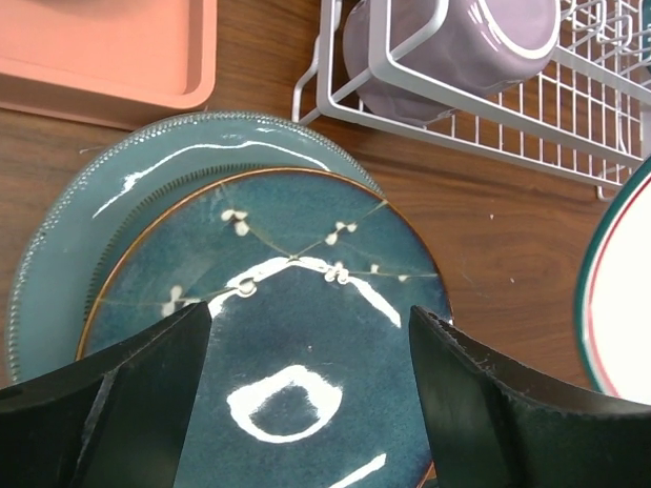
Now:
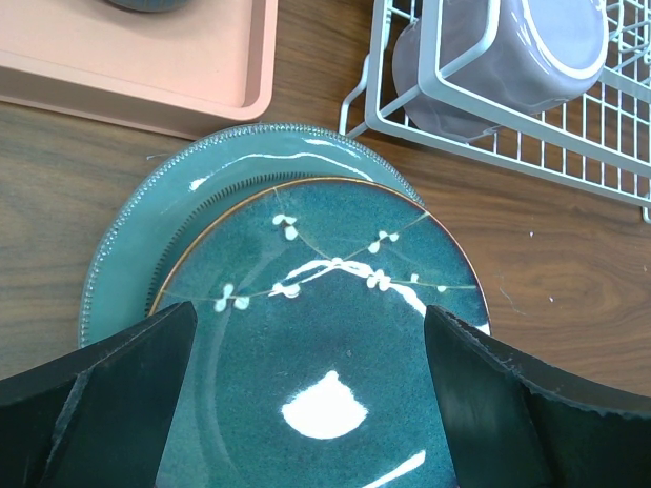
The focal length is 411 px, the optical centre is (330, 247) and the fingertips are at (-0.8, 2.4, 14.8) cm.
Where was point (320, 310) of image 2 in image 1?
[278, 307]
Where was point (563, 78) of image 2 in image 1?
[516, 59]
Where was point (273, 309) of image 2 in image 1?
[227, 309]
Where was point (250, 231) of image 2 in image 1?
[197, 229]
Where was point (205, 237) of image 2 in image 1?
[146, 237]
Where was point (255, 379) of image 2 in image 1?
[210, 383]
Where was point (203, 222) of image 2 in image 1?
[144, 221]
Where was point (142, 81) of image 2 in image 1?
[68, 67]
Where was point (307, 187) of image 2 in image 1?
[257, 179]
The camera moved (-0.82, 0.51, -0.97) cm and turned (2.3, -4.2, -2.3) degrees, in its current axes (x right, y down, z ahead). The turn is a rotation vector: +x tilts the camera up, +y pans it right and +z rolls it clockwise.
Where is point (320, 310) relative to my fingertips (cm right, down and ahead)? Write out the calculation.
In image 1: (278, 307)
Lens distortion: small
Without the rotation = (278, 307) rotated by (-2.3, 4.2, 2.3) degrees = (305, 322)
Parallax in x = 305 - 320 = -15 px
Pixels from centre = 305 - 330 = -25 px
Depth = (focal length × move right - pixels from centre × move ahead) / parallax = (411 × (-0.82) - (-25) × (-0.97)) / (-15) = (-337.02 - 24.25) / (-15) = -361.27 / (-15) = 24.1 cm
Right of the camera = (x - centre x) × depth / focal length = (320 - 330) × 24.1 / 411 = -0.6 cm
Down from the camera = (y - centre y) × depth / focal length = (310 - 247) × 24.1 / 411 = 3.7 cm
From the fingertips = (right, down, depth) - fingertips = (-0.6, 3.7, 24.1) - (-0.8, 2.4, 14.8) = (0.2, 1.3, 9.3) cm
Would closing now pinch that exact spot? no
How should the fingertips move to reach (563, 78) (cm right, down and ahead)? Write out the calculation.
In image 1: (516, 59)
Lens distortion: small
Without the rotation = (516, 59) rotated by (-2.3, 4.2, 2.3) degrees = (557, 80)
Parallax in x = 557 - 563 = -6 px, too small to triangulate
Estimated depth ≈ 19.8 cm
Right of the camera ≈ 11.4 cm
Down from the camera ≈ -8.3 cm
From the fingertips = (right, down, depth) - fingertips = (11.4, -8.3, 19.8) - (-0.8, 2.4, 14.8) = (12.2, -10.7, 5.0) cm
Would closing now pinch that exact spot? no
